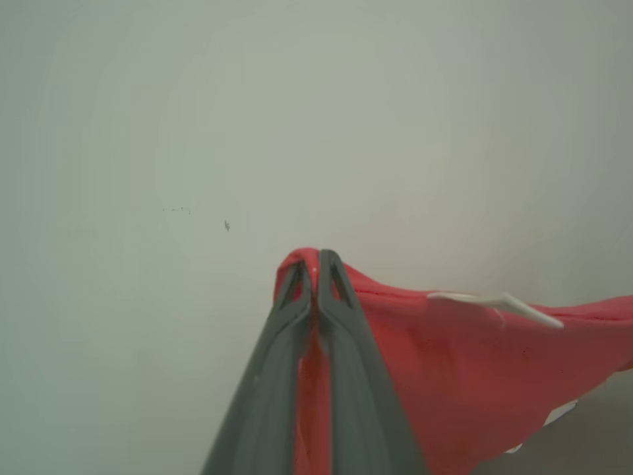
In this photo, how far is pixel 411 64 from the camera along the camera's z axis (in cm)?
32.0

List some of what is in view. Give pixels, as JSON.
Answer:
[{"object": "narrow white strip", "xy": [497, 304]}, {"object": "garment", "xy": [467, 369]}]

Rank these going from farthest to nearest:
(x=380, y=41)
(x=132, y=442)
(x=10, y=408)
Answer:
(x=380, y=41) > (x=132, y=442) > (x=10, y=408)

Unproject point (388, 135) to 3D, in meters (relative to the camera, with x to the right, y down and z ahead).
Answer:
(0.072, -0.102, 0.327)

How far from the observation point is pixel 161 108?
245 millimetres

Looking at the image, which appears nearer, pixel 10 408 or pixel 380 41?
pixel 10 408

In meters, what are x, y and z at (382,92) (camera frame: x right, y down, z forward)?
(0.063, -0.139, 0.314)

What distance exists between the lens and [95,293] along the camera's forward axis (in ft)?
0.82

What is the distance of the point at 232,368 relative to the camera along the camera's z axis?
1.008 feet

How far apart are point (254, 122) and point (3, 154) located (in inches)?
7.43

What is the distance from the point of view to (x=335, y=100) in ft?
0.98

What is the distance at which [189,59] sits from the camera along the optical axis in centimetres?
24.8

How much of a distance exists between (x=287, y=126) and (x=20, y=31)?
0.29 m

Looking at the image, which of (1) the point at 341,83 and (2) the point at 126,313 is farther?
(1) the point at 341,83

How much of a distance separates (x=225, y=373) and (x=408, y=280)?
0.23 metres

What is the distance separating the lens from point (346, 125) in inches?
12.06

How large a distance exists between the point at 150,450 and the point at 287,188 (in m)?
0.28

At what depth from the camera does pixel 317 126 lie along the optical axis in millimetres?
296
